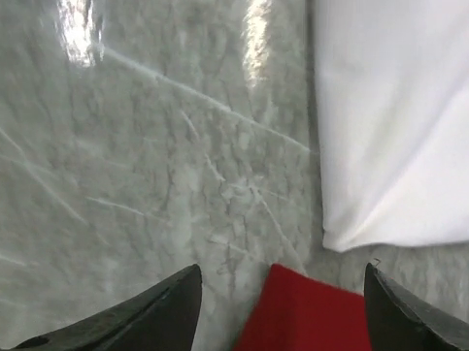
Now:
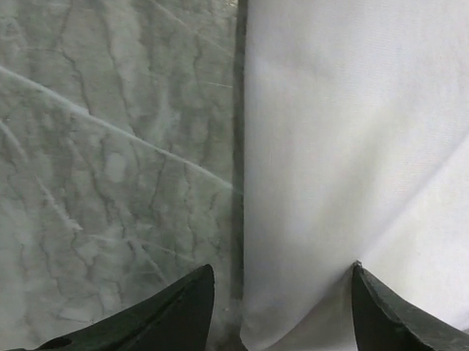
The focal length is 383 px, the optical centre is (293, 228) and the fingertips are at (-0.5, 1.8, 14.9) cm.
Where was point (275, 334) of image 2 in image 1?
[349, 232]
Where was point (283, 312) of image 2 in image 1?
[351, 218]
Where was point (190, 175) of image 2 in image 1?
[285, 143]
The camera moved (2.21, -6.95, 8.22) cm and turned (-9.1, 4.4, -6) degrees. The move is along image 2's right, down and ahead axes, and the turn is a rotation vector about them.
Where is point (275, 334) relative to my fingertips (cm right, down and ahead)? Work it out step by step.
Same point in image 1: (349, 232)
Lens distortion: small
Without the rotation = (349, 232) rotated by (9.1, -4.4, 6) degrees = (322, 175)
Shift in y = 175 - 334 = -159 px
Pixels from centre = 175 - 228 = -53 px
Depth = (focal length × move down - pixels from centre × move ahead) / shift = (383 × (-6.95) - (-53) × 8.22) / (-159) = (-2661.85 - (-435.66)) / (-159) = -2226.19 / (-159) = 14.0 cm
Right of the camera = (x - centre x) × depth / focal length = (275 - 293) × 14.0 / 383 = -0.7 cm
Down from the camera = (y - centre y) × depth / focal length = (334 - 228) × 14.0 / 383 = 3.9 cm
From the fingertips = (right, down, depth) - fingertips = (-0.7, 3.9, 14.0) - (-0.5, 1.8, 14.9) = (-0.2, 2.1, -0.9) cm
Between the fingers? yes
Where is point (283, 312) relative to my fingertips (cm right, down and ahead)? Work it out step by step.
Same point in image 1: (351, 218)
Lens distortion: small
Without the rotation = (351, 218) rotated by (9.1, -4.4, 6) degrees = (326, 161)
Shift in y = 161 - 312 = -151 px
Pixels from centre = 161 - 228 = -67 px
Depth = (focal length × move down - pixels from centre × move ahead) / shift = (383 × (-6.95) - (-67) × 8.22) / (-151) = (-2661.85 - (-550.74)) / (-151) = -2111.11 / (-151) = 14.0 cm
Right of the camera = (x - centre x) × depth / focal length = (283 - 293) × 14.0 / 383 = -0.4 cm
Down from the camera = (y - centre y) × depth / focal length = (312 - 228) × 14.0 / 383 = 3.1 cm
From the fingertips = (right, down, depth) - fingertips = (-0.4, 3.1, 14.0) - (-0.5, 1.8, 14.9) = (0.1, 1.3, -0.9) cm
Between the fingers? yes
